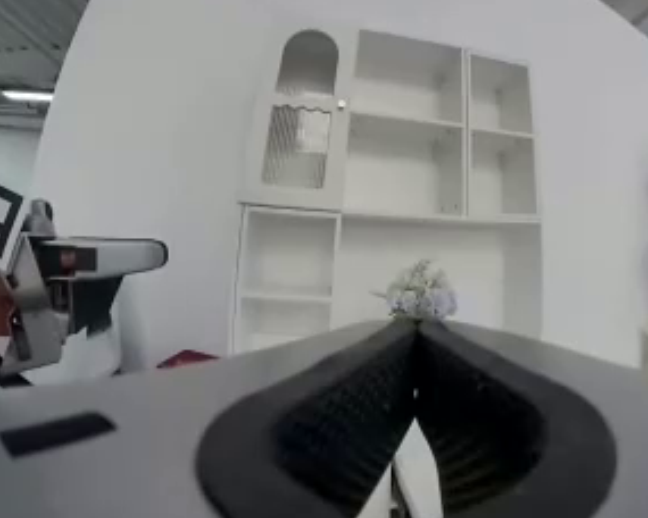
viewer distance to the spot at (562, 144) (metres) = 1.2
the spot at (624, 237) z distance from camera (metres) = 1.2
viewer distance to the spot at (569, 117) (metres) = 1.2
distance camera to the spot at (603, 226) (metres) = 1.2
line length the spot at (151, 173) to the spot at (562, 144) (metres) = 1.7
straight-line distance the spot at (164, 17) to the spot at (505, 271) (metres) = 1.8
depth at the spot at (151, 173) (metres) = 1.3
